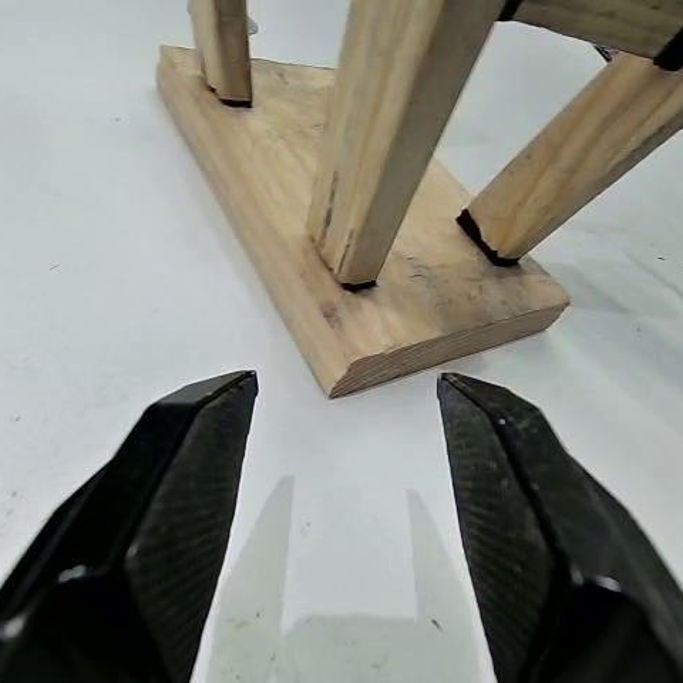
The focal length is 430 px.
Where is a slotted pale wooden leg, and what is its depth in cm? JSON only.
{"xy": [222, 24], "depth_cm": 19.7}
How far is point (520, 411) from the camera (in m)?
0.073
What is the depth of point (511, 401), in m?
0.077
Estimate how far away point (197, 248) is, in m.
0.196
